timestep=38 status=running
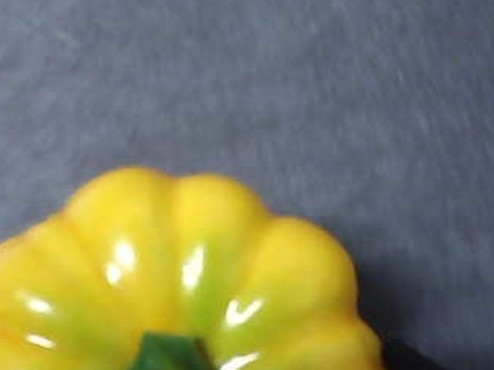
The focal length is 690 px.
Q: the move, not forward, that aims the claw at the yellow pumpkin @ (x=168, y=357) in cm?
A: 0.1cm left and 1.8cm up should do it.
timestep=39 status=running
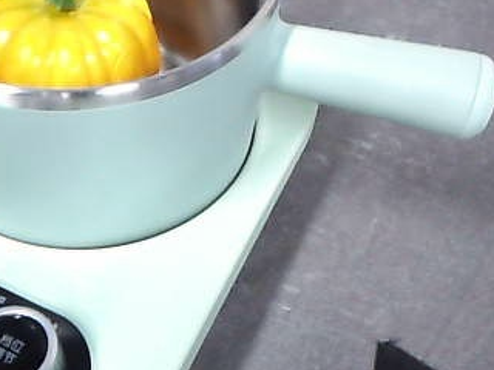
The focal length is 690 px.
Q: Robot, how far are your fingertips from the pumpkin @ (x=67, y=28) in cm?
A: My estimate: 19.5cm.
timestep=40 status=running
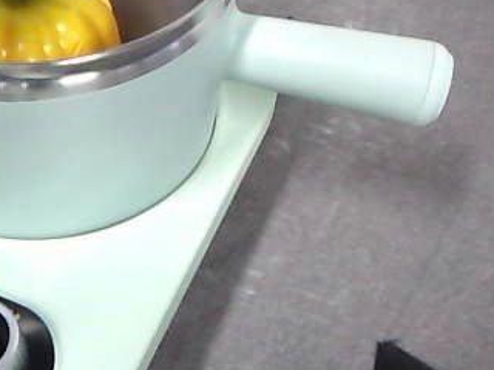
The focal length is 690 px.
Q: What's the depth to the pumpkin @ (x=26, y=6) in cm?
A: 28.5cm, roughly.
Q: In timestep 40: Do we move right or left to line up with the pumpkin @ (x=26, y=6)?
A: That's left.
